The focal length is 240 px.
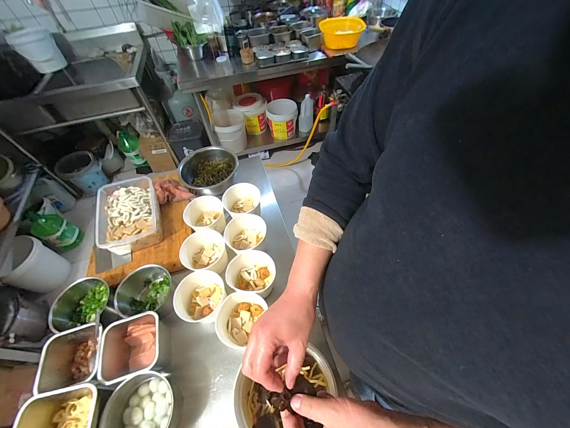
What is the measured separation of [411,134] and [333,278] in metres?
0.223

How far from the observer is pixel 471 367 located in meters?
0.187

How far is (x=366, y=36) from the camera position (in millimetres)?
1585

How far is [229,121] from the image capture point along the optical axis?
2012 millimetres

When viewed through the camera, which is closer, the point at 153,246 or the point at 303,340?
the point at 303,340

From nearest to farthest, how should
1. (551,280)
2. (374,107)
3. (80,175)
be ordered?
(551,280) < (374,107) < (80,175)

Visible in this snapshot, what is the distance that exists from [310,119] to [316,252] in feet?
6.271

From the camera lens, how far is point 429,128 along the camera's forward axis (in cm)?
19.7

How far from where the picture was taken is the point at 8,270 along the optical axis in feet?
4.419

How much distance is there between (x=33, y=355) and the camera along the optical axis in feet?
3.834

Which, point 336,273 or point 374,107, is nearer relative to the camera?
point 374,107

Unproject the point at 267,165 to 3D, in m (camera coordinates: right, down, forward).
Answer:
(-0.163, -0.441, 2.181)

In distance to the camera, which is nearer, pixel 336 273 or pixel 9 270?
pixel 336 273

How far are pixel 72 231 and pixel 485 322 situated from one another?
2233mm

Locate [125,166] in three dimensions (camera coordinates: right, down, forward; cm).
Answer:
(-147.8, -43.9, 222.9)

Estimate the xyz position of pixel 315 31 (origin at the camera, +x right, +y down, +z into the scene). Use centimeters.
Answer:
(20.8, -122.8, 162.0)

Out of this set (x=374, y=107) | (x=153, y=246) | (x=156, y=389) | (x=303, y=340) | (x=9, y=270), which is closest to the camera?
(x=374, y=107)

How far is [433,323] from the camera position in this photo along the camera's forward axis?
0.211m

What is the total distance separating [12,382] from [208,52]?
1.979 meters

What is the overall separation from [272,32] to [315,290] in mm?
1815

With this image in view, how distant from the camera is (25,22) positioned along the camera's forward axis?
58.24 inches

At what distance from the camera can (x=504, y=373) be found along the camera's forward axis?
0.167m

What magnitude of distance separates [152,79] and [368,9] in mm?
1694
